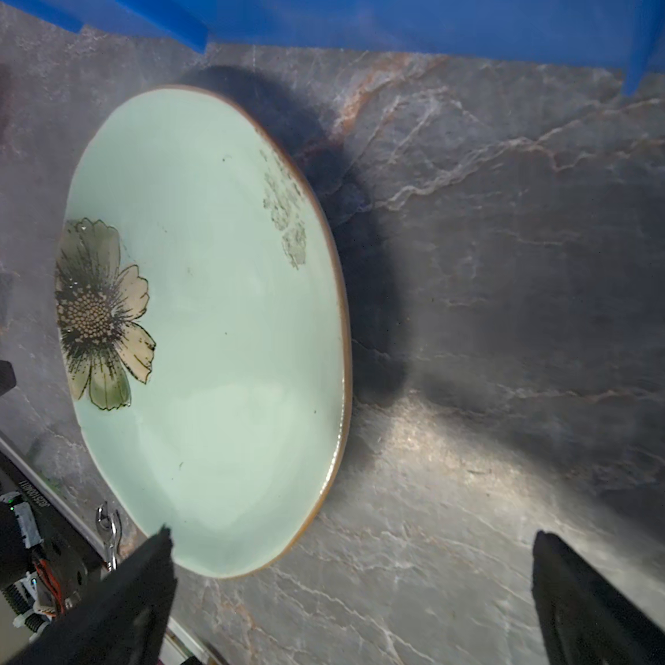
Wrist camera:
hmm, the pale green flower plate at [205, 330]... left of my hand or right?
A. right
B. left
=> B. left
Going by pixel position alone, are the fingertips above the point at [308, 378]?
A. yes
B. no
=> B. no
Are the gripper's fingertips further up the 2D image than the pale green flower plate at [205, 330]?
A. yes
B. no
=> B. no
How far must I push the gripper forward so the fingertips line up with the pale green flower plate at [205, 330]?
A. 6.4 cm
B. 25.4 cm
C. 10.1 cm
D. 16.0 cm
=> C. 10.1 cm
